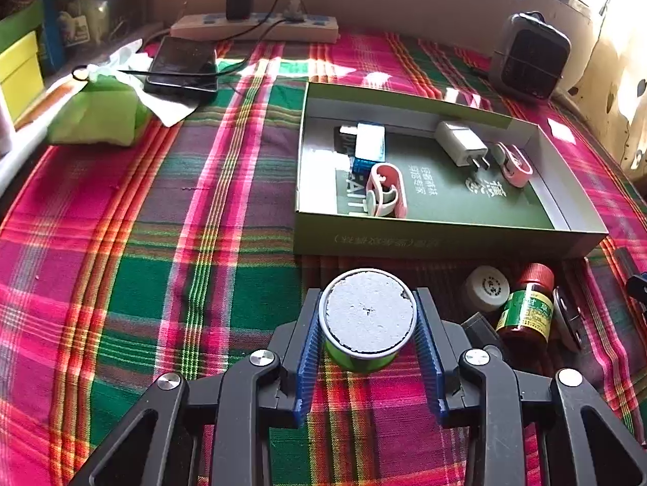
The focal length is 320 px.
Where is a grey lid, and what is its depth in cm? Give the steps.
Location: (367, 314)
Edge pixels: (327, 286), (401, 349)
Size in the image = √((401 - 327)² + (349 - 286)²) = 97 px
True size ≈ 3.3 cm
Distance = focal length · true size / size in the image = 320 · 3.3 / 97 = 10.9 cm
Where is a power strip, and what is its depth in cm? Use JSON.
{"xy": [257, 27], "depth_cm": 36.9}
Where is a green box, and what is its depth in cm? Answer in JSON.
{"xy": [448, 239], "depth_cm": 17.7}
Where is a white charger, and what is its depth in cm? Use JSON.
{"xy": [461, 145], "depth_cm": 25.3}
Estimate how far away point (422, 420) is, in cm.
12.9
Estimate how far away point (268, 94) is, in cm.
27.5
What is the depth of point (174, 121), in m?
0.205
